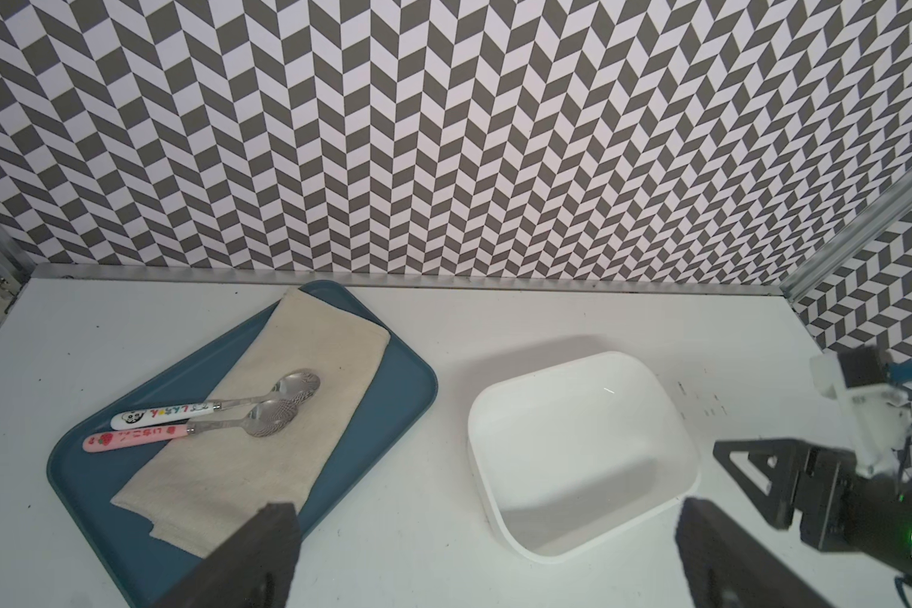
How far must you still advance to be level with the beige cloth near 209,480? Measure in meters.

Around 0.190 m

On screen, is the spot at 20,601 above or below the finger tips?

Below

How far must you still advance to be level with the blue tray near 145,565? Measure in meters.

Around 0.136 m

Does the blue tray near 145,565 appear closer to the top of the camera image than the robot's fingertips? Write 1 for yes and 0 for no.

0

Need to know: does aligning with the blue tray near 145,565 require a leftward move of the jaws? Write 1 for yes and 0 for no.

1

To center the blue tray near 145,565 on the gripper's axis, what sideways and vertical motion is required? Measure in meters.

0.265 m to the left; 0.276 m down

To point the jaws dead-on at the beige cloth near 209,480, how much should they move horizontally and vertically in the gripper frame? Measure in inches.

9.1 in to the left; 9.7 in down

